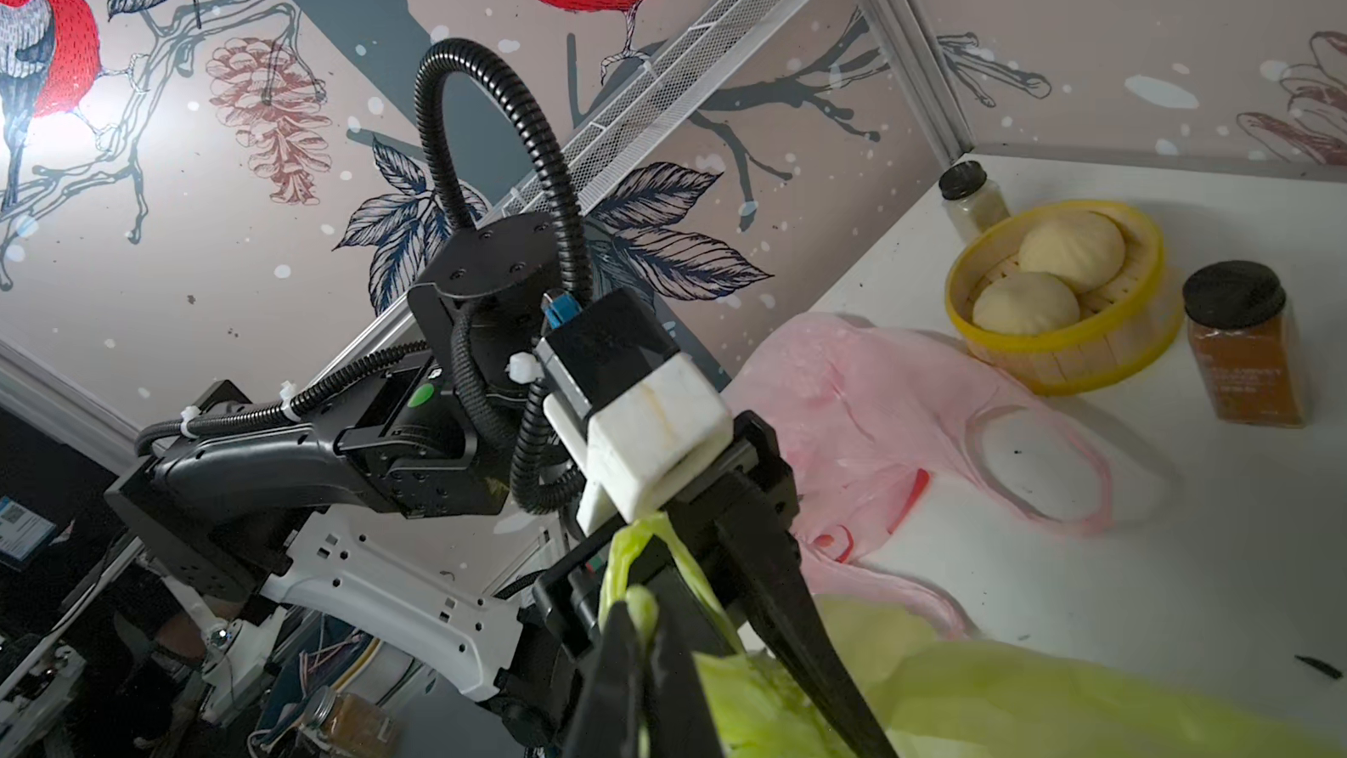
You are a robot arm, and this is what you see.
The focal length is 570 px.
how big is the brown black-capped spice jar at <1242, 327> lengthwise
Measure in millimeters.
roughly 109 millimeters

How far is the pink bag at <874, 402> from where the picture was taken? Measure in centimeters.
roughly 58.3 centimeters

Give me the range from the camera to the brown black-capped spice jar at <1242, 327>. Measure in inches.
roughly 13.4 inches

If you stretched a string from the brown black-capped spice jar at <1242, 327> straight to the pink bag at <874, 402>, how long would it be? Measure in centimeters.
roughly 28.2 centimeters

